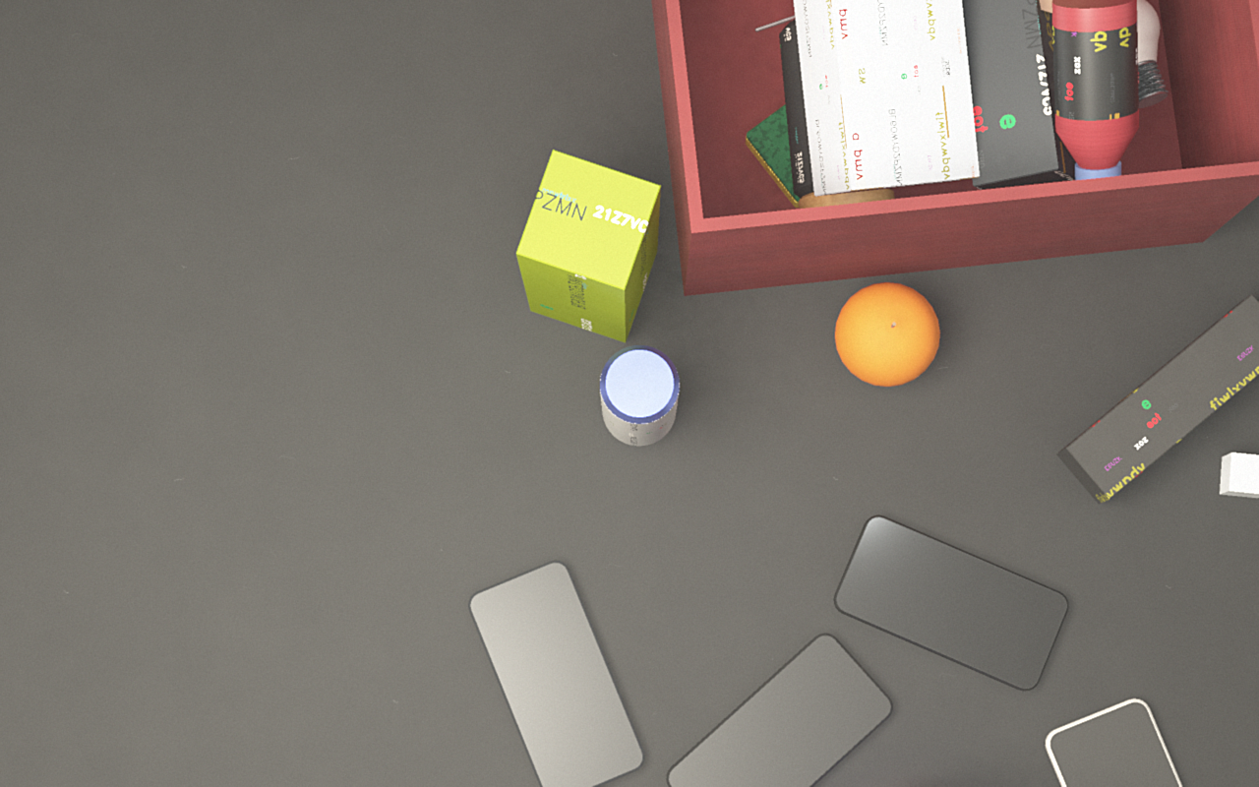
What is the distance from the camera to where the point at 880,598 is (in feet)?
5.389

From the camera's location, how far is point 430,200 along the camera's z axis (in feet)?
5.550

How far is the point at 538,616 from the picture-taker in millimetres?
1641

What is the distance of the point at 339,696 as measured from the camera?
1.642 metres

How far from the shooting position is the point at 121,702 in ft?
5.385

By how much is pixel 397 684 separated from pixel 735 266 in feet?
1.250

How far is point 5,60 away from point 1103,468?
2.789 feet

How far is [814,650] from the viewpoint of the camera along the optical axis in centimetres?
163.7

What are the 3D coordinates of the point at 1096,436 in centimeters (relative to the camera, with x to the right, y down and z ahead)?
(32.8, 3.0, 162.7)

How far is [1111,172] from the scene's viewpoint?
60.02 inches

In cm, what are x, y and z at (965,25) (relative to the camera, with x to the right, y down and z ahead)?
(22.7, -24.8, 156.3)

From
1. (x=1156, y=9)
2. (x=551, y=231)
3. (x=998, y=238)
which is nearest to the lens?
(x=551, y=231)

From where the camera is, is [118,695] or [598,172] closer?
[598,172]

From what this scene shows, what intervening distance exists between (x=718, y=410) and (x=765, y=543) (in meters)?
0.101

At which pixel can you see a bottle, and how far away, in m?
(1096, 82), 1.489 m

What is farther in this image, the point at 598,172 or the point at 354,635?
the point at 354,635

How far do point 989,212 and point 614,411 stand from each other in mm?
278

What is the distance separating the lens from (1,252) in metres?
1.687
